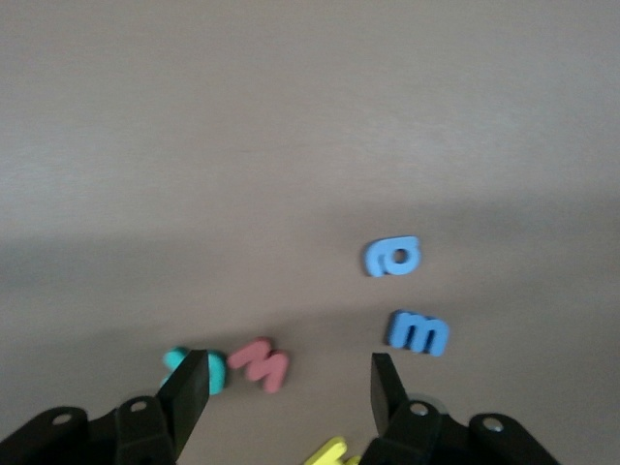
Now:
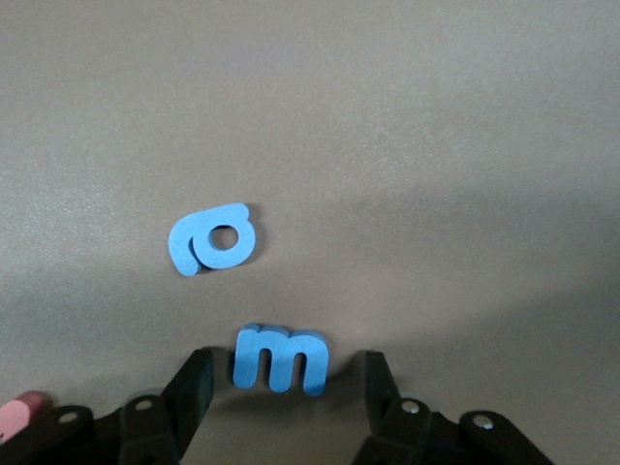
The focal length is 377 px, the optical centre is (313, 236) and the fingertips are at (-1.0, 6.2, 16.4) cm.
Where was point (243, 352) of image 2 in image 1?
[399, 326]
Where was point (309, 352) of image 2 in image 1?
[438, 330]
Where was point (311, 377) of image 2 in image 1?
[436, 345]
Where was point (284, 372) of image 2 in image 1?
[421, 340]
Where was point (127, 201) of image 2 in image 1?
[338, 228]
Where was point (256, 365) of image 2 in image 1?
[405, 334]
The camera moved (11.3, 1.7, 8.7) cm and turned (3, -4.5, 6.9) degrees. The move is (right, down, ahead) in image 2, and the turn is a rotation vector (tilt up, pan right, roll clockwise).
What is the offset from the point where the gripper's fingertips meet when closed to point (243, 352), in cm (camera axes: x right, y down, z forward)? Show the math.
Same point in image 1: (399, 326)
Lens distortion: small
With the camera's turn undone = (399, 326) rotated by (-3, 4.5, -6.9) degrees = (444, 336)
Disparity in x = 444 - 243 = 201 px
Pixels from centre = 444 - 313 = 131 px
Depth = (focal length * move right - pixels from centre * move ahead) / disparity = (377 * 11.3 - 131 * 8.7) / 201 = (4260.1 - 1139.7) / 201 = 3120.4 / 201 = 15.5 cm
Right of the camera = (x - centre x) * depth / focal length = (243 - 313) * 15.5 / 377 = -2.9 cm
Down from the camera = (y - centre y) * depth / focal length = (352 - 236) * 15.5 / 377 = 4.8 cm
From the fingertips = (right, down, depth) - fingertips = (-2.9, 4.8, 15.5) - (-1.0, 6.2, 16.4) = (-1.9, -1.4, -0.9) cm
Between the fingers? maybe
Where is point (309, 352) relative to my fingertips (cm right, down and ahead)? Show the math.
Same point in image 1: (438, 330)
Lens distortion: small
With the camera's turn undone = (438, 330) rotated by (-3, 4.5, -6.9) degrees = (486, 336)
Disparity in x = 486 - 309 = 177 px
Pixels from centre = 486 - 313 = 173 px
Depth = (focal length * move right - pixels from centre * move ahead) / disparity = (377 * 11.3 - 173 * 8.7) / 177 = (4260.1 - 1505.1) / 177 = 2755 / 177 = 15.6 cm
Right of the camera = (x - centre x) * depth / focal length = (309 - 313) * 15.6 / 377 = -0.2 cm
Down from the camera = (y - centre y) * depth / focal length = (352 - 236) * 15.6 / 377 = 4.8 cm
From the fingertips = (right, down, depth) - fingertips = (-0.2, 4.8, 15.6) - (-1.0, 6.2, 16.4) = (0.8, -1.4, -0.8) cm
Between the fingers? maybe
